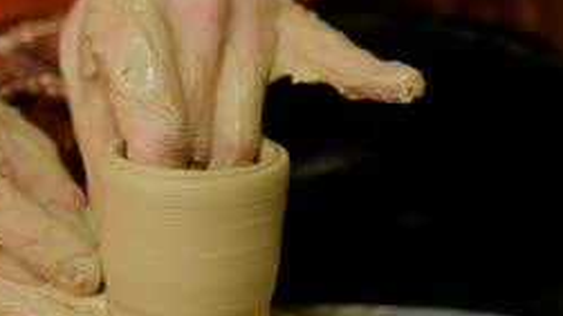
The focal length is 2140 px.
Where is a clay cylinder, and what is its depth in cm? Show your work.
Pixel: (194, 245)
Endpoints: (108, 287), (285, 196)
Size in pixels = sqrt((285 - 108)^2 + (287 - 196)^2) = 199 px
Real size: about 8.3 cm
Depth = focal length * real size / size in pixels = 2140 * 8.3 / 199 = 89.3 cm
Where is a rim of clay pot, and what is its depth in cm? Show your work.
Pixel: (200, 173)
Endpoints: (115, 164), (288, 160)
Size in pixels = sqrt((288 - 115)^2 + (164 - 160)^2) = 173 px
Real size: about 7.4 cm
Depth = focal length * real size / size in pixels = 2140 * 7.4 / 173 = 91.5 cm
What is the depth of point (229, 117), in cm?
92.7
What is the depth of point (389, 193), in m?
1.101
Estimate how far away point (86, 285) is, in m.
0.938
